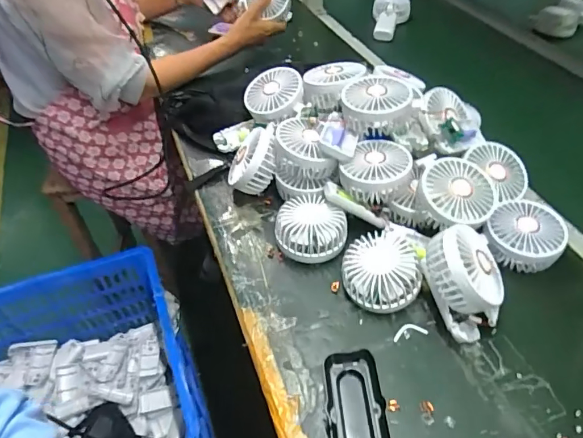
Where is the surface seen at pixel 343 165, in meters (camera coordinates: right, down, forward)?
(0.063, -0.065, 0.540)

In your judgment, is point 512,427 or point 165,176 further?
point 165,176

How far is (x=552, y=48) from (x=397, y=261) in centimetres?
78.1

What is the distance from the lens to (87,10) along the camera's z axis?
27.33 inches

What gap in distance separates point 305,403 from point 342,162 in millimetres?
276

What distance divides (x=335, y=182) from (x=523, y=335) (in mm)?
280

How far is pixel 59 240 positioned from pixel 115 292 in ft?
3.117

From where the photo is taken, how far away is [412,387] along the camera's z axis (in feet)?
1.420

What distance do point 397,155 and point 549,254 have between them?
20.4 cm

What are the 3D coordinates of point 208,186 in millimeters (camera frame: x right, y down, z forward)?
(-120, -47, 653)

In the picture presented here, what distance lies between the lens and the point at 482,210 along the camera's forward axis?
0.497m

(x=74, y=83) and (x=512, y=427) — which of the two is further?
(x=74, y=83)

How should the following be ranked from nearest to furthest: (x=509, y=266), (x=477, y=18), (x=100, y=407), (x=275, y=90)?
1. (x=509, y=266)
2. (x=275, y=90)
3. (x=100, y=407)
4. (x=477, y=18)

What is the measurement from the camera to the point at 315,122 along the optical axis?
58.1 centimetres

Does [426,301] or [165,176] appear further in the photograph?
[165,176]

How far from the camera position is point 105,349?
1.051m

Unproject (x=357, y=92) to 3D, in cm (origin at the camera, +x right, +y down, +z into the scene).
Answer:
(8.5, -16.2, 57.3)

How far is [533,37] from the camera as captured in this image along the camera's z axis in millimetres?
985

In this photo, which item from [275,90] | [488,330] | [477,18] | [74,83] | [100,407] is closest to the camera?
[488,330]

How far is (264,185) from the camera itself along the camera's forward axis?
23.81 inches

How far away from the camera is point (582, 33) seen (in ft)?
3.294

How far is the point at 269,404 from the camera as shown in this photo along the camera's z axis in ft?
1.414

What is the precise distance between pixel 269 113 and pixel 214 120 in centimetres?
13.3
